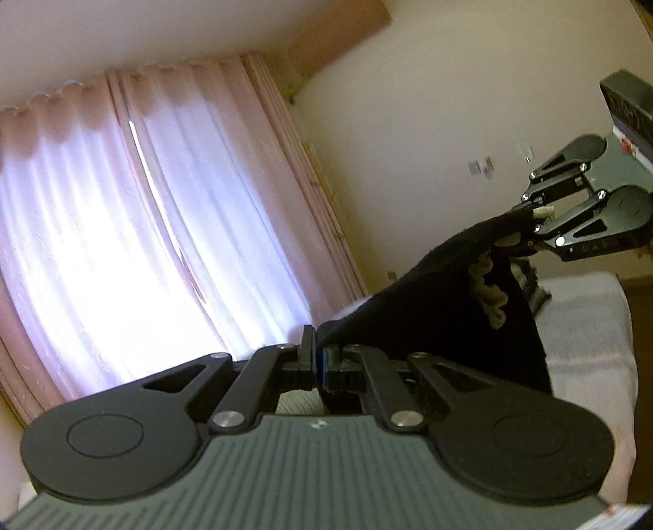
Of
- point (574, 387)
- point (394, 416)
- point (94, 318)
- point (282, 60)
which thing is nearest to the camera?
point (394, 416)

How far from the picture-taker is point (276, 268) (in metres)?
1.919

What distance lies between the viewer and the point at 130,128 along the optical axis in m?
1.430

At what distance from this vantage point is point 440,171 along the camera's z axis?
6.274ft

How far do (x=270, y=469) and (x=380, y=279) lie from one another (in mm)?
2508

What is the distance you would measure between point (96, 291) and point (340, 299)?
1.603 m

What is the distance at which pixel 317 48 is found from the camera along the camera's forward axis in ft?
6.504

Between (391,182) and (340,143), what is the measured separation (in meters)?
0.528

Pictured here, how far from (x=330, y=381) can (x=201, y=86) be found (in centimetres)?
234.9

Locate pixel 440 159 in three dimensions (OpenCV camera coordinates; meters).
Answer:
(0.765, -0.724, 1.875)

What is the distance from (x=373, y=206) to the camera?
2354mm

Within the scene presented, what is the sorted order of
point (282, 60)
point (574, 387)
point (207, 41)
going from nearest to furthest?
1. point (574, 387)
2. point (207, 41)
3. point (282, 60)

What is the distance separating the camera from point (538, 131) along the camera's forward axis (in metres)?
1.391

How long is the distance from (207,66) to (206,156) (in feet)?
2.792

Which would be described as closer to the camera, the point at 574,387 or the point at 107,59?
the point at 574,387

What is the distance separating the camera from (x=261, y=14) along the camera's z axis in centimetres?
155.8

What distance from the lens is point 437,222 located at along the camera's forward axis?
2.086 m

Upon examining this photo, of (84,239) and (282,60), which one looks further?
(282,60)

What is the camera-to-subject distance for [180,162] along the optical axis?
161.6cm

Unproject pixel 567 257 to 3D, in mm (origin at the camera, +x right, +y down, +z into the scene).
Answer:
(196, -8, 192)

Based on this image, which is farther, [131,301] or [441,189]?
[441,189]

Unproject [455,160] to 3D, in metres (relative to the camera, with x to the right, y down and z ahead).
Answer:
(0.849, -0.706, 1.815)

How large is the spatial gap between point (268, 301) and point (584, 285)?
169.8cm
